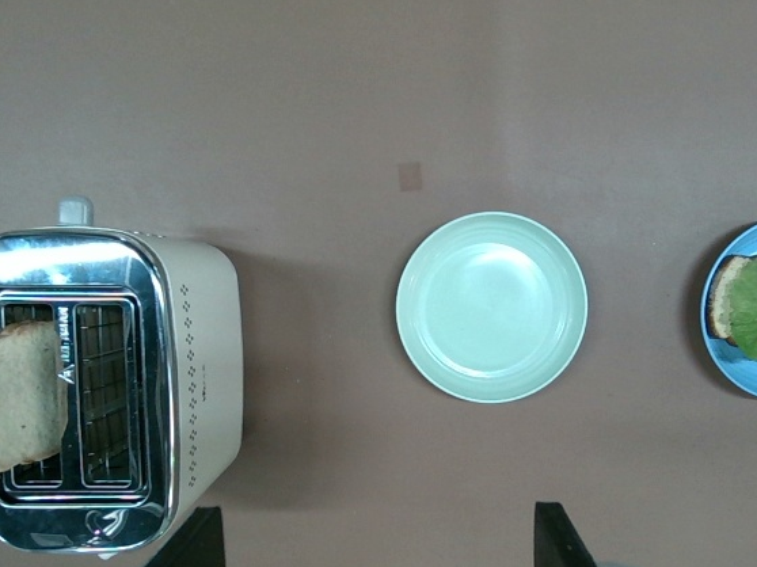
Scanning this image right to left, as in Arabic, would you reach the toaster before or after the centre?
Options: after | before

after

To get the toaster out of the picture by the longest sideways route, do I slide it left or right?
Options: right | left

right

